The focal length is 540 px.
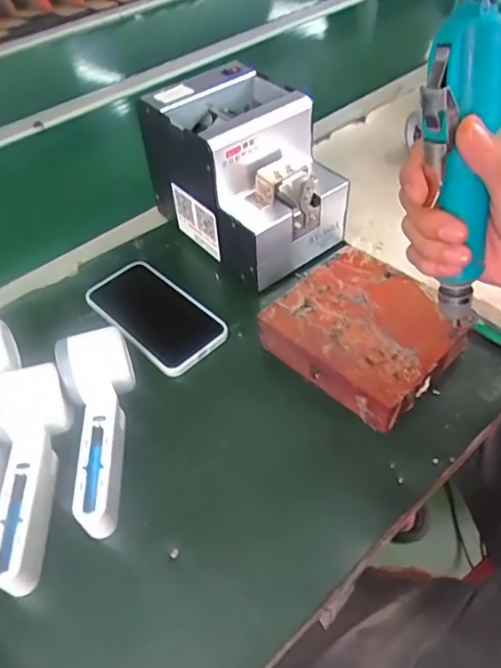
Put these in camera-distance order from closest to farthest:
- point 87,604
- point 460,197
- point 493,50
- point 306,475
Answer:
point 493,50 < point 460,197 < point 87,604 < point 306,475

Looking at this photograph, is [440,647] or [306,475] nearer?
[306,475]

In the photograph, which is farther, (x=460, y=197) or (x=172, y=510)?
(x=172, y=510)

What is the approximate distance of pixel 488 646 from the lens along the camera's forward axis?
0.443m

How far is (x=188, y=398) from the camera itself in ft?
1.494

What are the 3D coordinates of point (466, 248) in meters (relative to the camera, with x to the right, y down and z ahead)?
(0.133, -0.053, 0.329)

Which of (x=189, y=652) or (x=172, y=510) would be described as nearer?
(x=189, y=652)

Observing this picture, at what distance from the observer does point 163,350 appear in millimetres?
482

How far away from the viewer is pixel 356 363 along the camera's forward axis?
42.7cm

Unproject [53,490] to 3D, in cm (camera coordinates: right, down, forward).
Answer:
(-14.4, 11.5, 39.7)

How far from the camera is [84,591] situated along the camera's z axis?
14.25 inches

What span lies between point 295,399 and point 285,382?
21mm

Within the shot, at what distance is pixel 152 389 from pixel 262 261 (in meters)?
0.156

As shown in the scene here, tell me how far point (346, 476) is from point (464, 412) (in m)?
0.114

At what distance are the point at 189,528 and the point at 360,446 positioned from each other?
0.143 metres

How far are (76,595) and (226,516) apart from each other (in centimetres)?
11.1

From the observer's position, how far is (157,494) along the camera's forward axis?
15.62 inches

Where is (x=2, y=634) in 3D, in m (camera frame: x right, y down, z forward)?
(-0.158, 0.191, 0.346)

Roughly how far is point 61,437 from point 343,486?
217 mm

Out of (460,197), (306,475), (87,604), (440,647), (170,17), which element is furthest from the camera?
(170,17)

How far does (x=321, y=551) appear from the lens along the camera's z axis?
0.371 metres

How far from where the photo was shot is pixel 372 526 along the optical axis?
14.79 inches

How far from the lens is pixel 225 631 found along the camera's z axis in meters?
0.349
